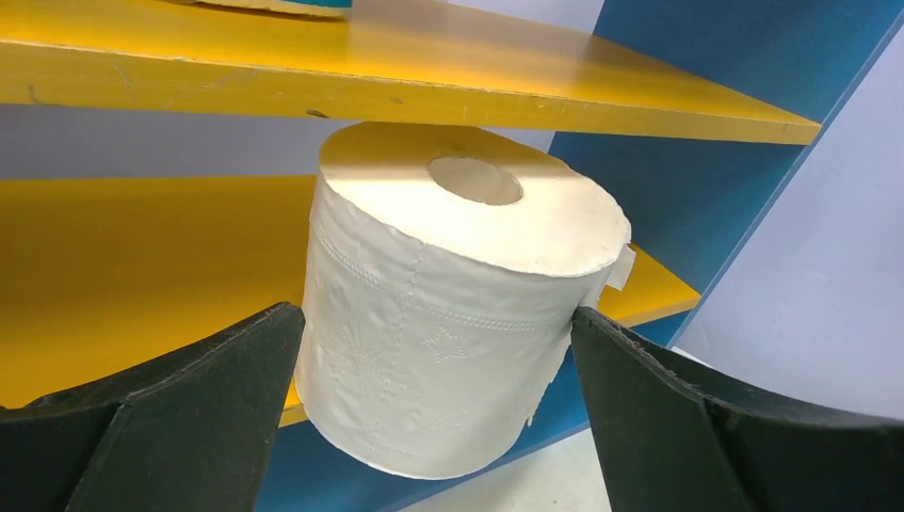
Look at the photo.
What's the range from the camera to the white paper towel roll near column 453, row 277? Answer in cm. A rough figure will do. About 12 cm from the camera.
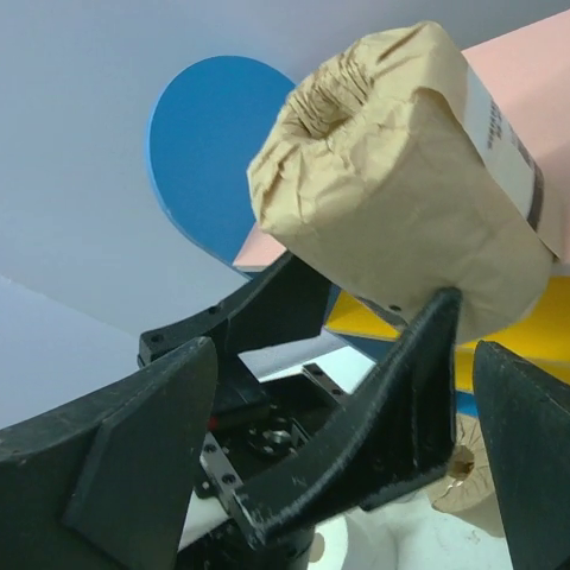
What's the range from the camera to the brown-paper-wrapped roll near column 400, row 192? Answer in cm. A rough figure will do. About 18 cm from the camera.
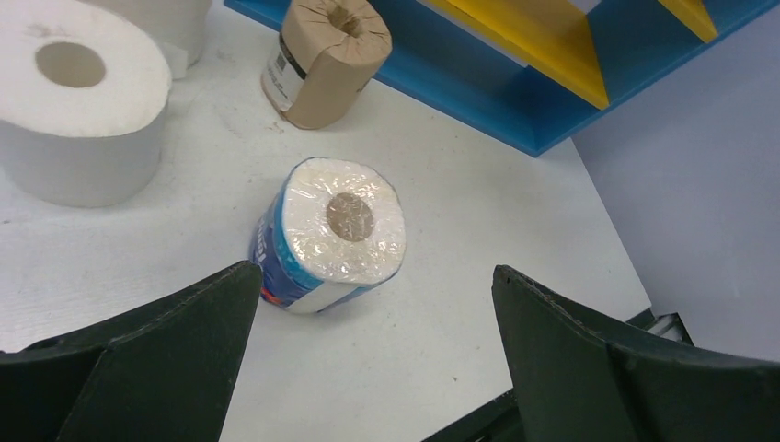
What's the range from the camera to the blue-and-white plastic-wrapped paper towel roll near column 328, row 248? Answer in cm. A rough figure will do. About 28 cm from the camera.
